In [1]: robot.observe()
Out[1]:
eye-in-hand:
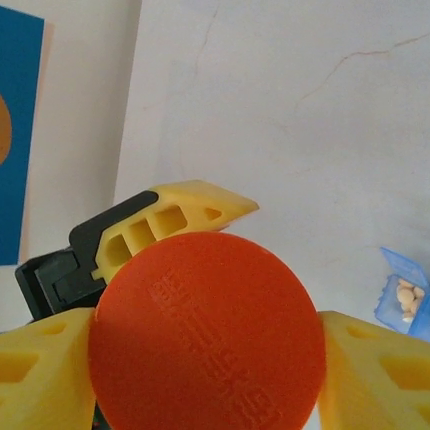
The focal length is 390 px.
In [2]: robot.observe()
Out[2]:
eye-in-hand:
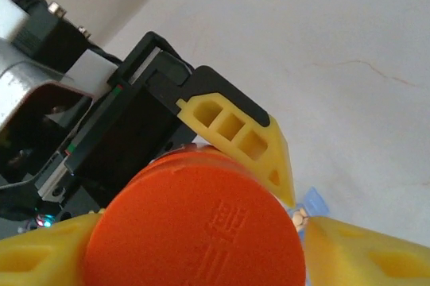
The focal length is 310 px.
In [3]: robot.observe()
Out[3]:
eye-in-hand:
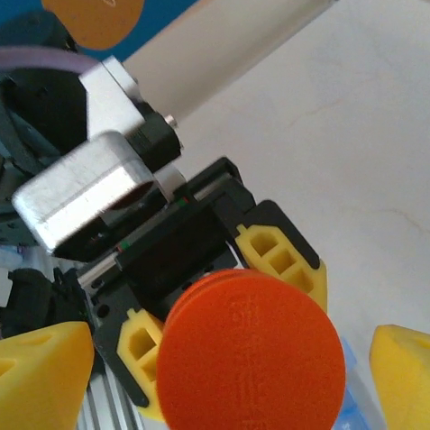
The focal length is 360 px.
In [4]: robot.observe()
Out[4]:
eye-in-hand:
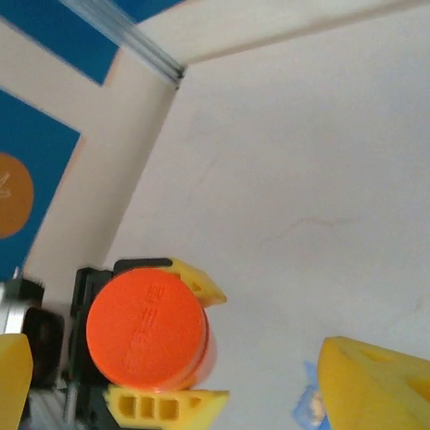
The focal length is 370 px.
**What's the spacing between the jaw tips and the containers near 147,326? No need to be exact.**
5cm.

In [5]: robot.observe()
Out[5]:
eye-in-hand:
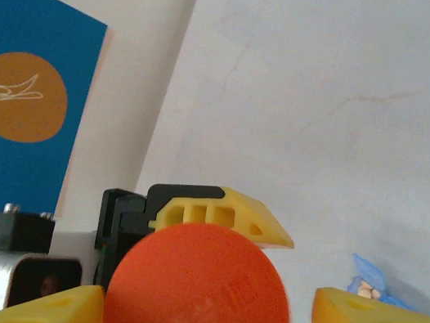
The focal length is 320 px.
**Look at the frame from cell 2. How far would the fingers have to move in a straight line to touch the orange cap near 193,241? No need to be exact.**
3cm.

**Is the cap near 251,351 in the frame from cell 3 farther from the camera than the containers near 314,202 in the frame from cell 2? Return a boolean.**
False

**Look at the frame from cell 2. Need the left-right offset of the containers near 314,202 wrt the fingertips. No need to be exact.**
Right by 11cm.

